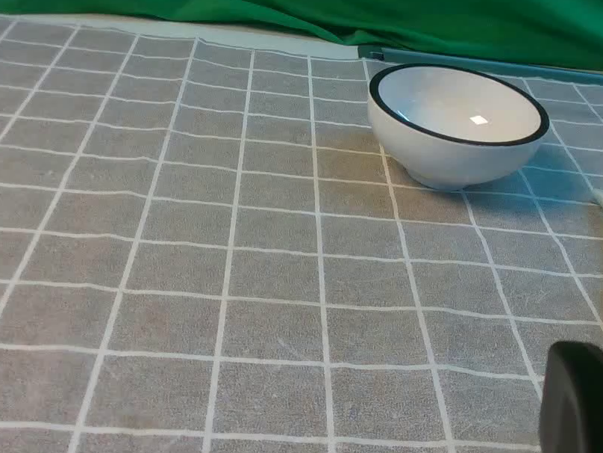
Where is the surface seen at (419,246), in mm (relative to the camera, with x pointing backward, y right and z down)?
(-379, 67, 11)

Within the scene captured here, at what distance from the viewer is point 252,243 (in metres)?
0.366

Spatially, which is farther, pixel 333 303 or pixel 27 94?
pixel 27 94

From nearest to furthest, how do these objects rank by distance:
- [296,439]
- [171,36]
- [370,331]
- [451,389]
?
[296,439] → [451,389] → [370,331] → [171,36]

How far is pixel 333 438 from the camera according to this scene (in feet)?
0.887

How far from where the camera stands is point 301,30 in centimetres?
62.7

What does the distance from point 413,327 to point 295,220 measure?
0.100 m

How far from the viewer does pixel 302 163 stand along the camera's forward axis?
17.30 inches

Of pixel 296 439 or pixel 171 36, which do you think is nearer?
pixel 296 439

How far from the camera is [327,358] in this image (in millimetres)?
304

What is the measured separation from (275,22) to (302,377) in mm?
415

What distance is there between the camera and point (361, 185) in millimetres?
424

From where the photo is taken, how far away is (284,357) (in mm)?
302

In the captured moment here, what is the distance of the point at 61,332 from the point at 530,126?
296mm

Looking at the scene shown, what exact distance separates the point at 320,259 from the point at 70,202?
14.1cm

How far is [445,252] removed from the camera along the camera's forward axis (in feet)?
1.237

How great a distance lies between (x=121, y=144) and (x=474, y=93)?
23.7cm

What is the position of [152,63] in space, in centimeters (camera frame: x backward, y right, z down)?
(-53.3, -11.6, -12.7)

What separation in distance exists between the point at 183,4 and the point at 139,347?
0.396 meters

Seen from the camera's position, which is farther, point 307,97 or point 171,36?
point 171,36

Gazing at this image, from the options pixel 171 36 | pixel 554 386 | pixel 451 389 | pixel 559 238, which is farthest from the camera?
pixel 171 36

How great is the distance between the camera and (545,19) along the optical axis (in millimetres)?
611

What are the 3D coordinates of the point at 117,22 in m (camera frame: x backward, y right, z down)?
(-0.592, -0.158, -0.176)
